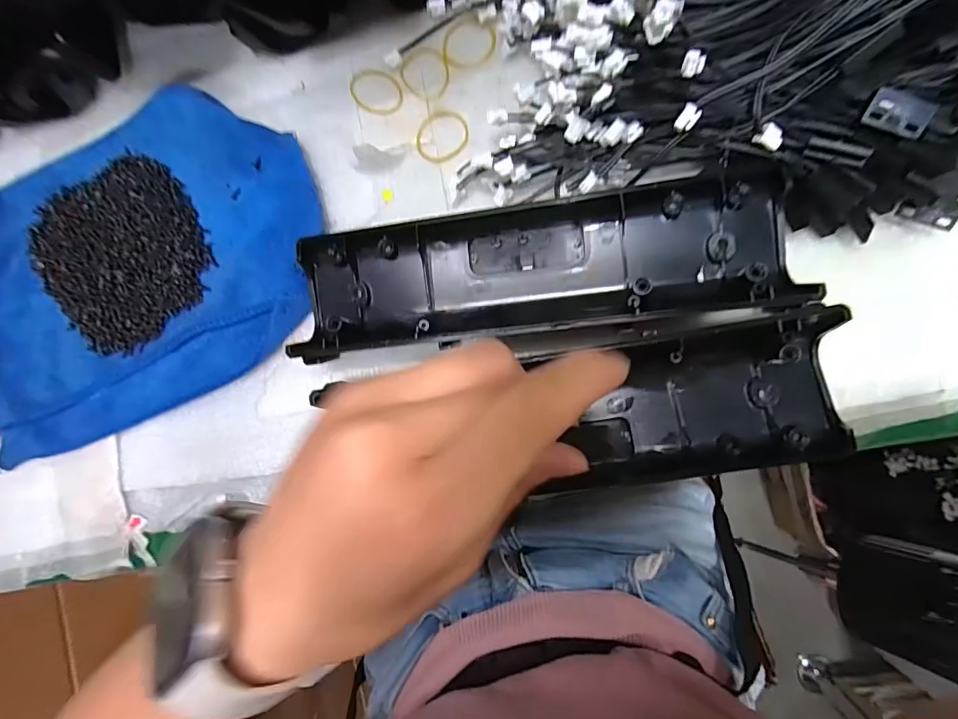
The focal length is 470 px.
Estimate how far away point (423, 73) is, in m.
0.269
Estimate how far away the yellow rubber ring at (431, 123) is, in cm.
26.7
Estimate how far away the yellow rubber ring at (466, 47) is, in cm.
26.8
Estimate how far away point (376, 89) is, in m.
0.273
